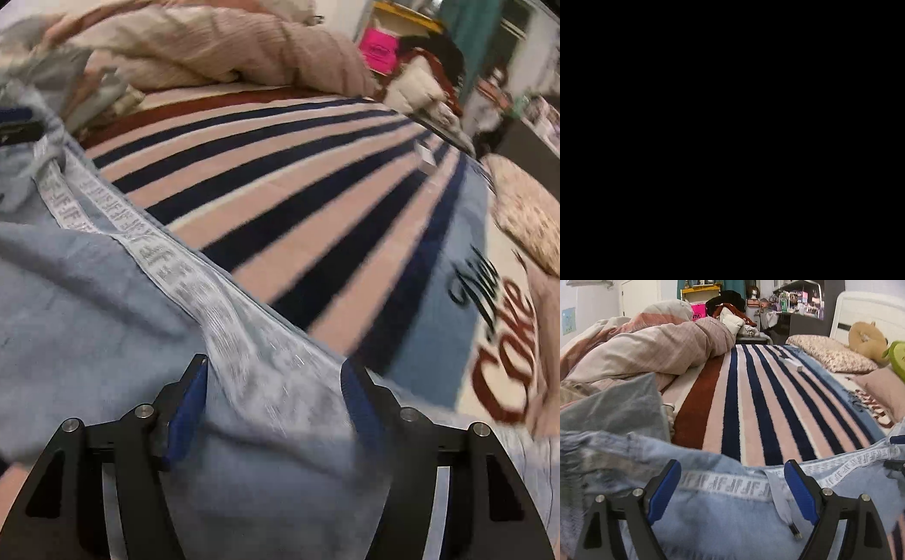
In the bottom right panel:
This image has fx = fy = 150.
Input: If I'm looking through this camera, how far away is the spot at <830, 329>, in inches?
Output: Roughly 36.9 inches.
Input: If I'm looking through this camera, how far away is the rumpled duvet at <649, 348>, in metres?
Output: Roughly 0.326 metres.
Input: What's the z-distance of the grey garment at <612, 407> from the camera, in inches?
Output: Roughly 4.8 inches from the viewpoint.
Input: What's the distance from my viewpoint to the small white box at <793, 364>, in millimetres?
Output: Roughly 579 millimetres.
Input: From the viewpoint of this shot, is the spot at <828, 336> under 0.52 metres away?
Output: No.
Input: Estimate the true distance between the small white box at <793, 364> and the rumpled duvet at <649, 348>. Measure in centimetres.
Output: ~55.0 centimetres
